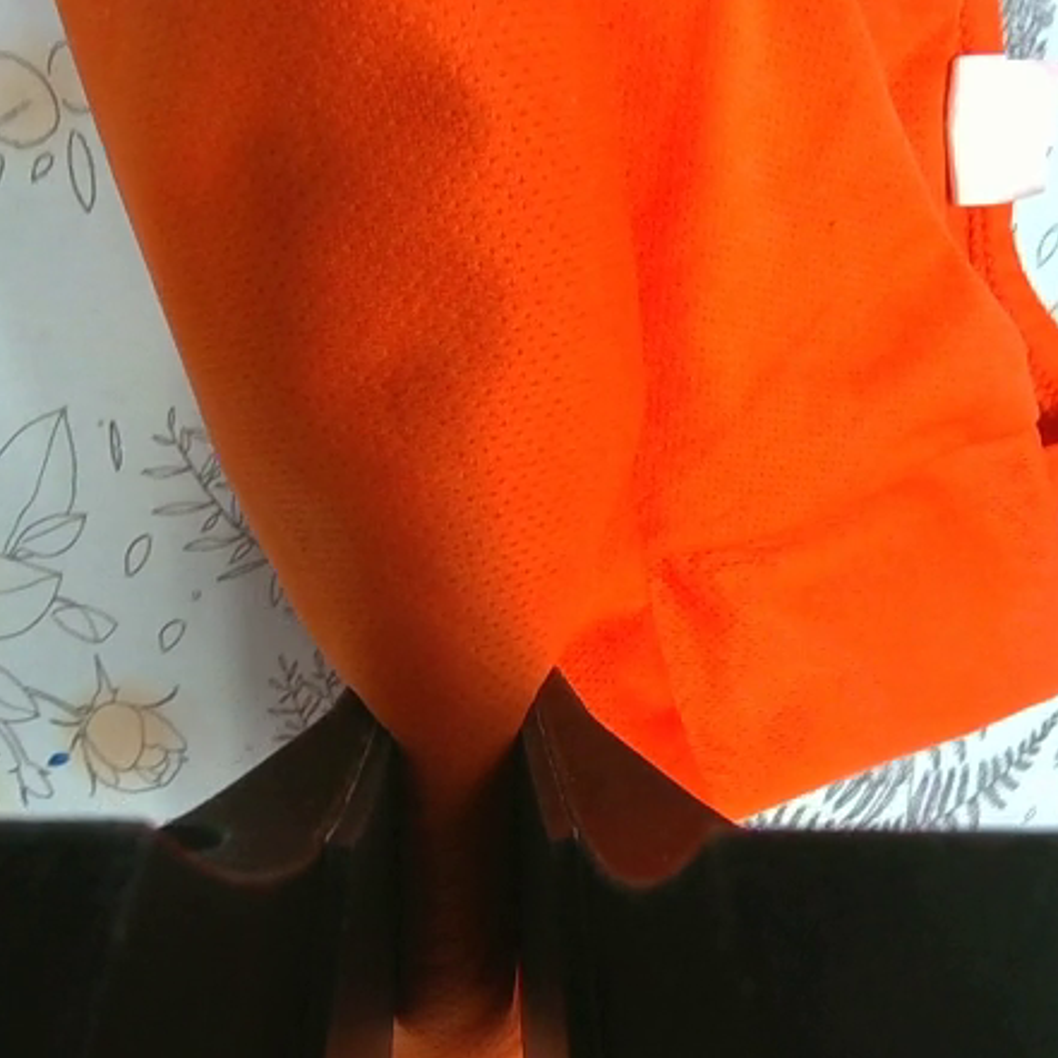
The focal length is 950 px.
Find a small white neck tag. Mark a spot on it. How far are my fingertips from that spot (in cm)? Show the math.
Where the fingertips would meet: pixel (462, 662), depth: about 14.9 cm
Small white neck tag: pixel (1006, 99), depth: about 17.4 cm
Forward = object depth - fingertip depth = 17.4 - 14.9 = 2.5 cm
Right of the fingertips: about 10.1 cm
Down from the fingertips: about -10.2 cm
Straight-line distance = sqrt(forward^2 + right^2 + down^2) = sqrt(2.5^2 + 10.1^2 + (-10.2)^2) = 14.6 cm
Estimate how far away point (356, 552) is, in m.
0.102
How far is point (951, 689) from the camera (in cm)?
19.9
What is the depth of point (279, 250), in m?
0.096
